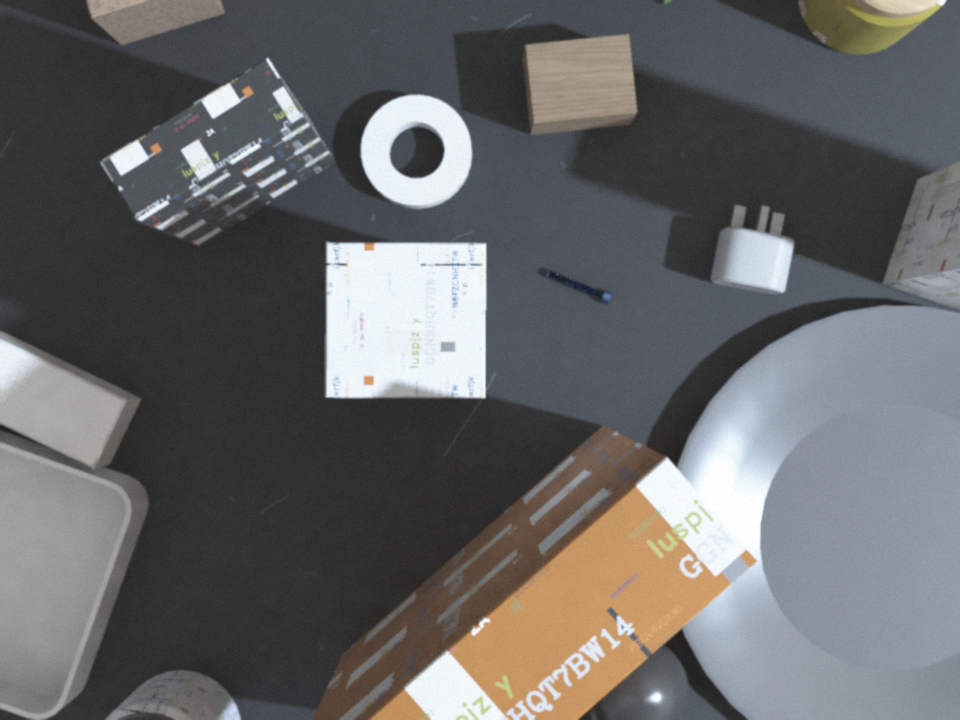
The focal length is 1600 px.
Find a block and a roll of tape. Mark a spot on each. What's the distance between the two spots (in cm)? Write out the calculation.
Block: at (579, 84), depth: about 86.9 cm
Roll of tape: at (404, 119), depth: about 89.4 cm
Difference in the image plane: about 9.7 cm
Depth difference = 89.4 - 86.9 = 2.5 cm
Distance = sqrt(difference in the image plane^2 + depth difference^2) = sqrt(9.7^2 + 2.5^2) = 10.0 cm
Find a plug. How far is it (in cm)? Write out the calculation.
Location: (753, 254)
Opposite edges: (746, 289), (763, 205)
Span in the image = sqrt((763 - 746)^2 + (289 - 205)^2) = 86 px
True span: about 4.8 cm
Distance from the camera = focal length * true span / span in the image = 1600 * 4.8 / 86 = 89.3 cm
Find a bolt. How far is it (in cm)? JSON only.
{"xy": [582, 287], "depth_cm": 90.8}
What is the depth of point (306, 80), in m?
0.914
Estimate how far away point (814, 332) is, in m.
0.893
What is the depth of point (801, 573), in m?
0.909
